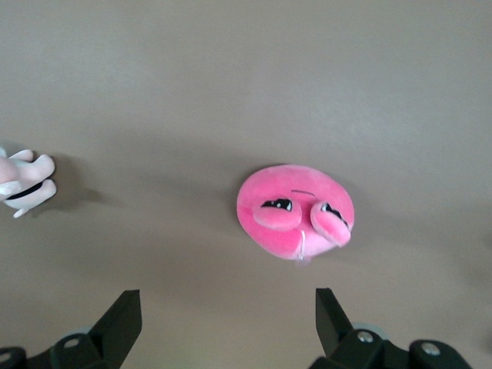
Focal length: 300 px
Question: Looking down the gripper's axis, how far ahead of the tips is the pink toy @ 294,211?
Answer: Roughly 8.4 in.

Question: What translation, sideways and vertical only, points the jaws at the pink toy @ 294,211?
Answer: Right 2.8 in / up 0.1 in.

